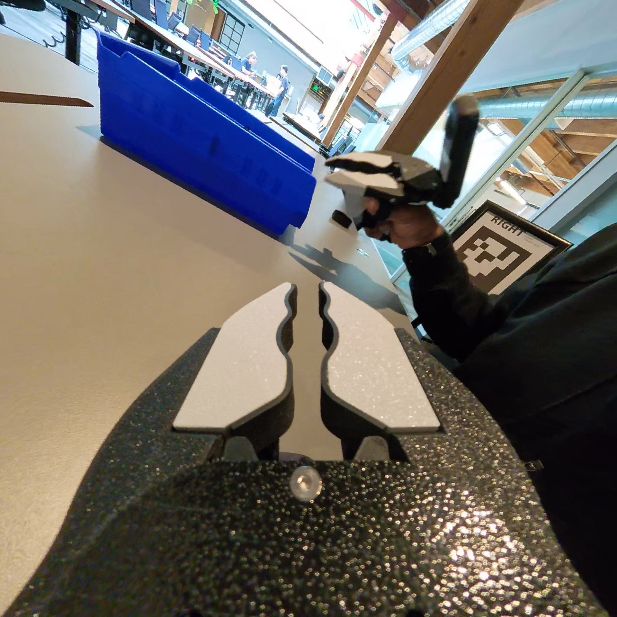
the point at 21,373 depth (from camera): 0.12 m
the point at 577,128-the point at 615,257 closer to camera: The point at 615,257
closer to viewer the point at 553,165 vs the point at 115,178: The point at 115,178
depth margin the point at 305,11 over the point at 572,160: 1.21 m
Distance (the point at 572,160, the point at 115,178): 5.48 m
